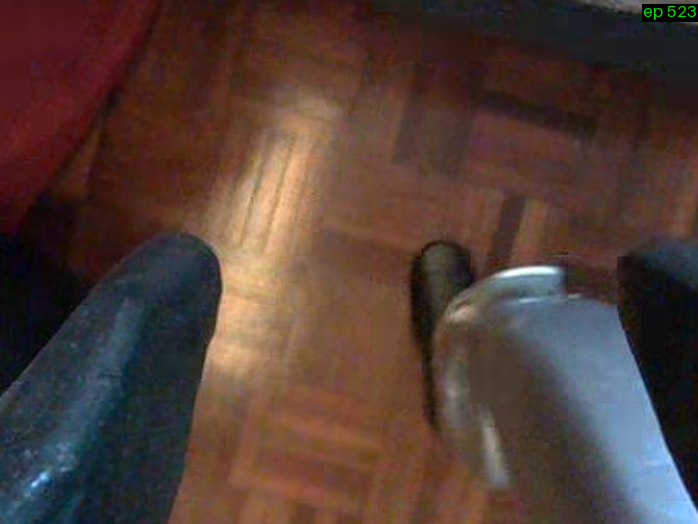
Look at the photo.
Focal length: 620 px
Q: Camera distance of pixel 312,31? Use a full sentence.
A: The distance from the camera to pixel 312,31 is 623 millimeters.
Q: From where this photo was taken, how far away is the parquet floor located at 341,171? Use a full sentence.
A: The parquet floor located at 341,171 lies at roughly 635 millimeters from the camera.
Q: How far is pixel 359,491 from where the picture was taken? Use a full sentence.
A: In camera coordinates, pixel 359,491 has a depth of 661 millimeters.
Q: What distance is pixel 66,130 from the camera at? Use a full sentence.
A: The z-distance from the camera to pixel 66,130 is 571 millimeters.
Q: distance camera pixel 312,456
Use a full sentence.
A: The distance between the lens and pixel 312,456 is 664 millimeters.
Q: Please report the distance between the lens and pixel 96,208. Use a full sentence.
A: Pixel 96,208 appears at a camera distance of 657 millimeters.
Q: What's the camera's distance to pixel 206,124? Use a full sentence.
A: From where the picture was taken, pixel 206,124 is about 642 millimeters away.
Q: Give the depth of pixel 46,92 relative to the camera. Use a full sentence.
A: The distance from the camera to pixel 46,92 is 527 millimeters.
